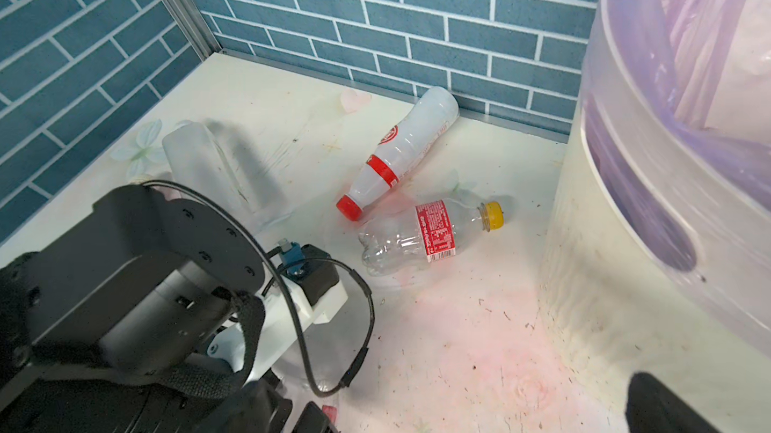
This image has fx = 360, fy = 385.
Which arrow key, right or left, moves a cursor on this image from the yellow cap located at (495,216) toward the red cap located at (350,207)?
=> left
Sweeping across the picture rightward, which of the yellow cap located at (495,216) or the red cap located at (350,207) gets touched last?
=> the yellow cap
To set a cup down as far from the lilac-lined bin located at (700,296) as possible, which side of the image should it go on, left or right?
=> left
